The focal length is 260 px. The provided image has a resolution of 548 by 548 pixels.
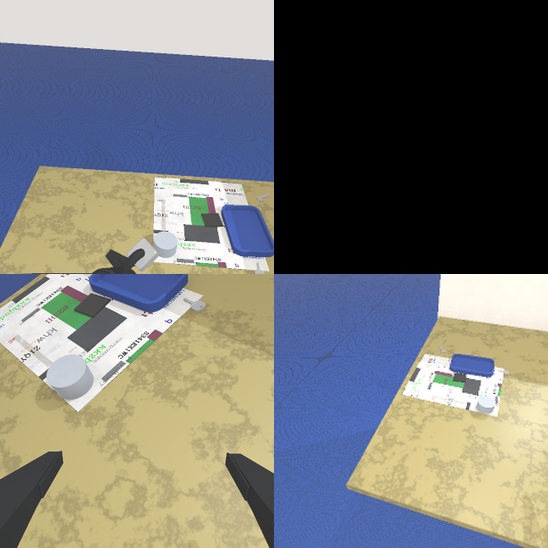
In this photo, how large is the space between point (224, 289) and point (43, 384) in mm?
355

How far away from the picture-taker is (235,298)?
43.4cm

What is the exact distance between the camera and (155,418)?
0.35m

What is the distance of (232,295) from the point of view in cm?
44.0

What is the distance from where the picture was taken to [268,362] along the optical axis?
355 mm

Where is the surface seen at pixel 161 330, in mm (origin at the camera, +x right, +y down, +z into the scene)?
(42, -136, 431)

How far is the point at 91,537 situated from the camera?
0.945ft

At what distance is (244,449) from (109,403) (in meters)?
0.19

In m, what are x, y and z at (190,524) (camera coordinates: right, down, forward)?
(0.057, 0.121, 0.273)

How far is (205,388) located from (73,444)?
19.9 centimetres

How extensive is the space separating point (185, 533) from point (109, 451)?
0.13 m

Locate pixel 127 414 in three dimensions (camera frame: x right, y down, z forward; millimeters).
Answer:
(-14, 5, 361)

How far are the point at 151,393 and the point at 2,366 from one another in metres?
0.29

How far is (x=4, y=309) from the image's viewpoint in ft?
1.86

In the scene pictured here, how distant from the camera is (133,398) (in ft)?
1.23

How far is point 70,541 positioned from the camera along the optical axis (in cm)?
29.1

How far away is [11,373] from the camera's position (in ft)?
1.50

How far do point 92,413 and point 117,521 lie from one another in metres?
0.15
